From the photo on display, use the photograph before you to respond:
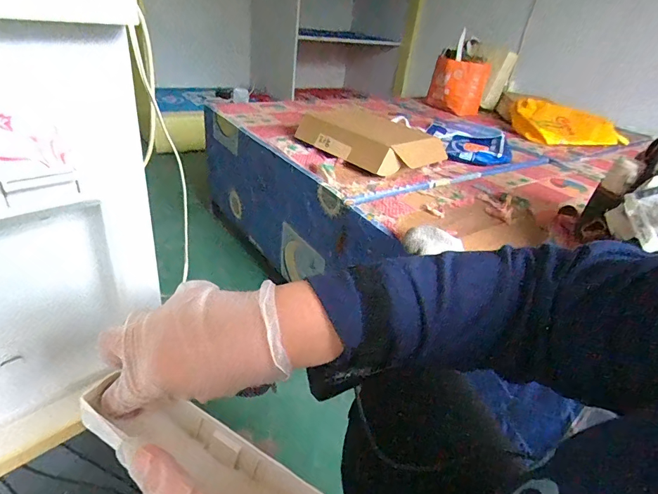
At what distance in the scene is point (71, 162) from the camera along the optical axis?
34.0 centimetres

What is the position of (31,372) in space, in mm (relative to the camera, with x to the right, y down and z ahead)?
(-334, 141, 450)

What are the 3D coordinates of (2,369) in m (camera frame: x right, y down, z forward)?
(-0.355, 0.133, 0.435)

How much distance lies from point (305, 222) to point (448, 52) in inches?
43.64

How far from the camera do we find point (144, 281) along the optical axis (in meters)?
0.464

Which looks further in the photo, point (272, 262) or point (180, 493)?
point (272, 262)

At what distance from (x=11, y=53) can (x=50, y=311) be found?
0.939 feet

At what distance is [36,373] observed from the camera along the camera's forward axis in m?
0.451

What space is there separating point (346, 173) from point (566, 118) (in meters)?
1.098

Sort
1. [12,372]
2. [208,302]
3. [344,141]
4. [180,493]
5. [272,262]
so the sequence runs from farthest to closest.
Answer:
[272,262] → [344,141] → [12,372] → [208,302] → [180,493]

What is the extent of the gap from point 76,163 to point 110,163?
0.100 ft

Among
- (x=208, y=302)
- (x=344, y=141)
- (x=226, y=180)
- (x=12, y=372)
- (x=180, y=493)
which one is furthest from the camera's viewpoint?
(x=226, y=180)

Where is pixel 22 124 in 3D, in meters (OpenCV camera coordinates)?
(-0.234, -0.093, 0.305)

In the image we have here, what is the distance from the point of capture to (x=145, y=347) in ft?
0.909

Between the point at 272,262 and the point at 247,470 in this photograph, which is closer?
the point at 247,470

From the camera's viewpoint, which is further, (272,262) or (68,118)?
(272,262)

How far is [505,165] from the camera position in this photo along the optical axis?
4.167ft

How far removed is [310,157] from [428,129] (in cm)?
57.4

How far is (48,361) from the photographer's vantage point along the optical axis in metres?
0.458

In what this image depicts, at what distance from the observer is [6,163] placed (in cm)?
30.8

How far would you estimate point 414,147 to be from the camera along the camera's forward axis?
3.790 feet

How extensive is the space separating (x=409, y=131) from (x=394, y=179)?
0.218 meters

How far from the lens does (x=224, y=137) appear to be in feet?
4.905
